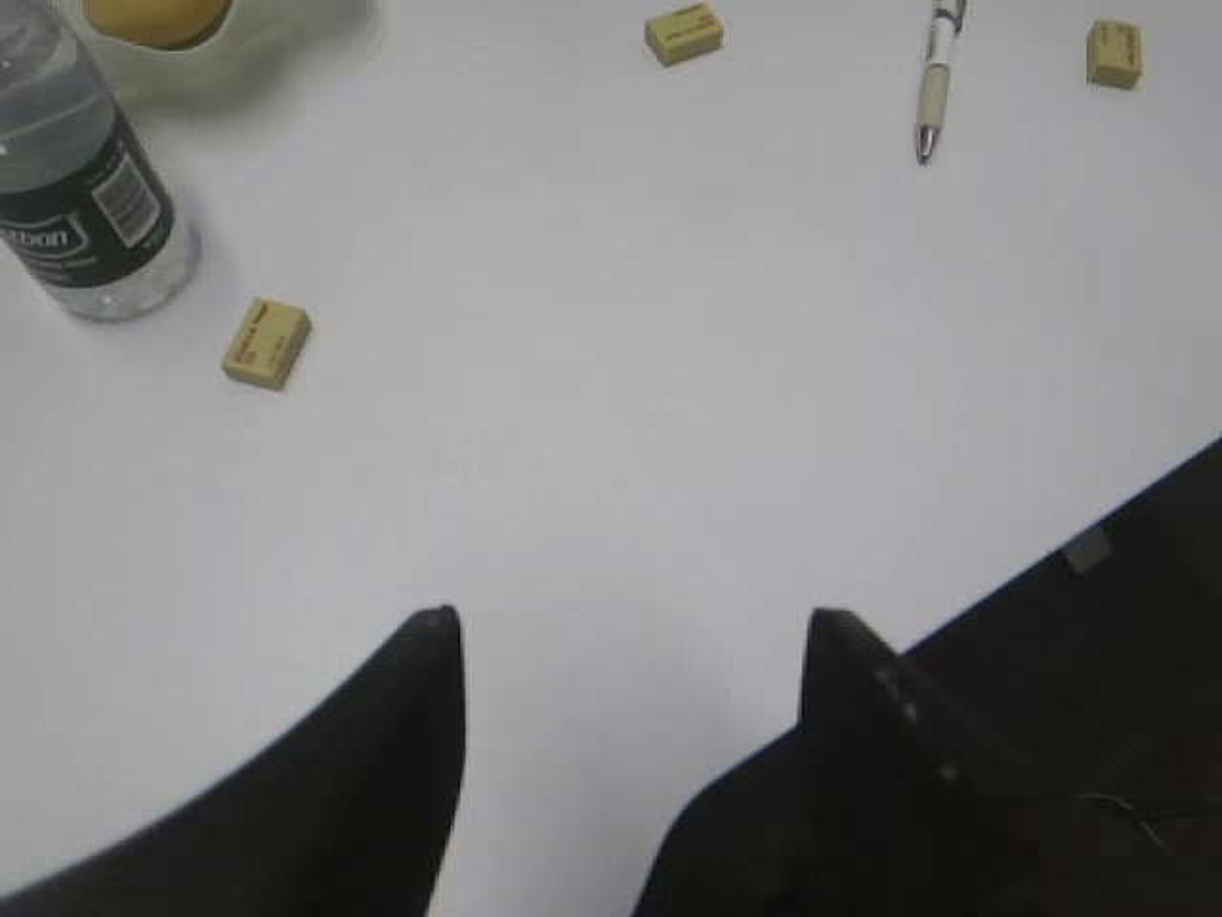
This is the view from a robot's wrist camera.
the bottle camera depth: 31.8cm
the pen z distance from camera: 44.6cm
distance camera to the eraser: 36.0cm
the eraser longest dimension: 3.4cm
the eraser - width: 2.4cm
